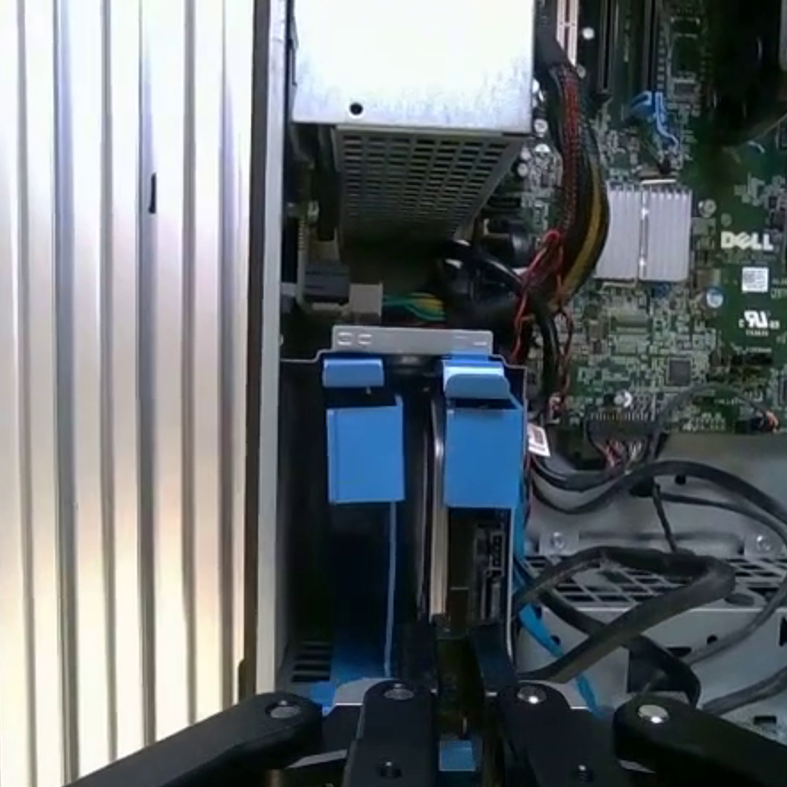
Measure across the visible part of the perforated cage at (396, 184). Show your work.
Physical span ≈ 4.9 cm
Endpoints: (342, 183), (494, 187)
Span in the image = √((494 - 342)² + (187 - 183)²) = 152 px
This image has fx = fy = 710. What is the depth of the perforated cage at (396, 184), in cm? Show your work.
Distance = focal length · physical span / span in the image = 710 · 4.9 / 152 = 22.9 cm
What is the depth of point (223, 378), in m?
0.35
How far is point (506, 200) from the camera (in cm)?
32.2
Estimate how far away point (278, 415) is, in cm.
18.6
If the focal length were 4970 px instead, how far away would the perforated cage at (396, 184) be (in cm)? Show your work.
Distance = focal length · physical span / span in the image = 4970 · 4.9 / 152 = 160.2 cm
